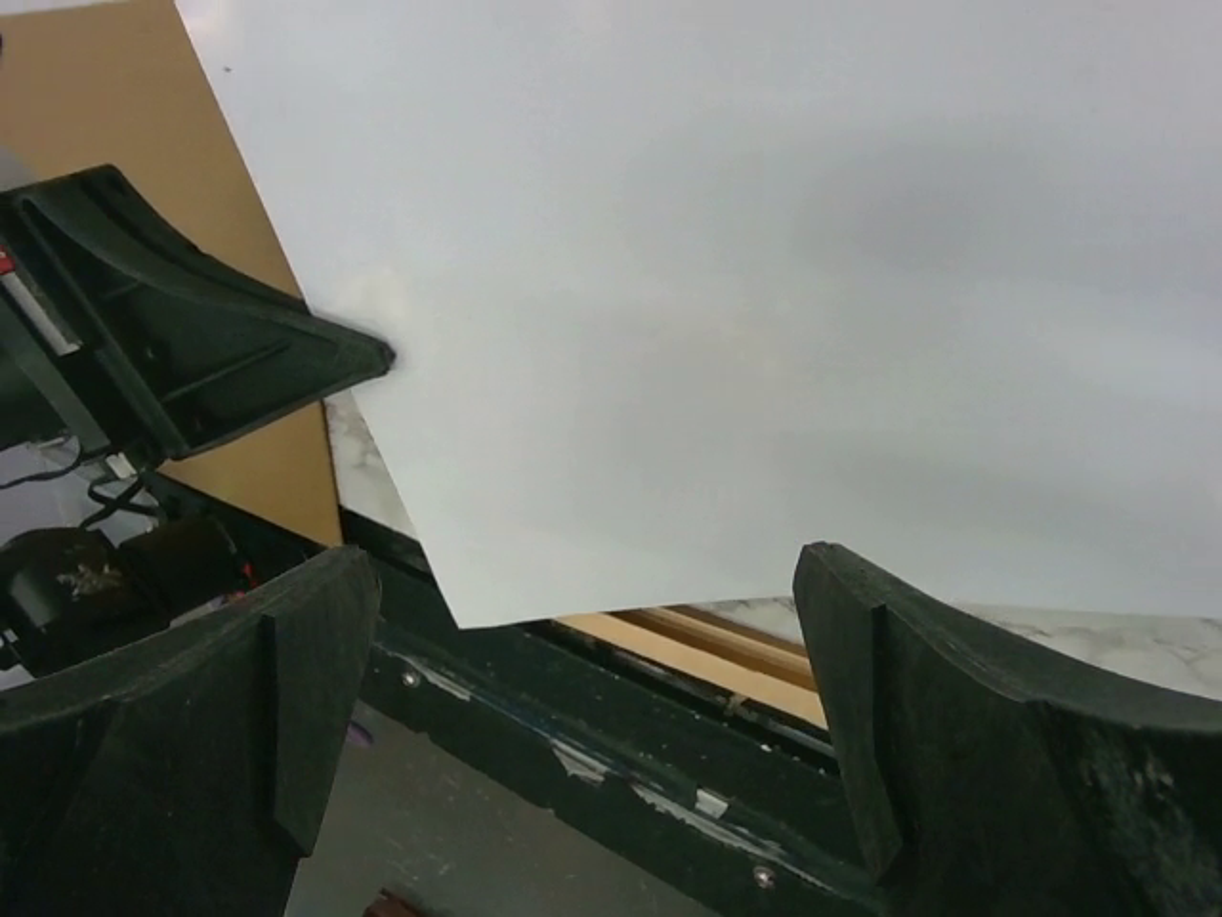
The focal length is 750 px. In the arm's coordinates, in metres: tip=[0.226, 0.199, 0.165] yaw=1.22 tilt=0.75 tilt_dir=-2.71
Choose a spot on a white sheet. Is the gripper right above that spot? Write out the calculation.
White sheet: pixel (736, 281)
Going straight down, the gripper lands at: (829, 388)
Error right in the image ≈ -0.028 m
Error up in the image ≈ 0.039 m
Image right, in the arm's axes = (cos(yaw), sin(yaw)) = (cos(1.22), sin(1.22)) = (0.344, 0.939)
Image up, in the arm's axes = (-sin(yaw), cos(yaw)) = (-0.939, 0.344)
Move = error right · image right + error up · image up = -0.028 · (0.344, 0.939) + 0.039 · (-0.939, 0.344) = (-0.046, -0.013) m
Goal = tip + move = (0.226, 0.199) + (-0.046, -0.013) = (0.180, 0.186) m
Distance to move = √((-0.046)² + (-0.013)²) = 0.048 m
Lined up (within 0.02 m)? 0.048 ≥ 0.02, so no
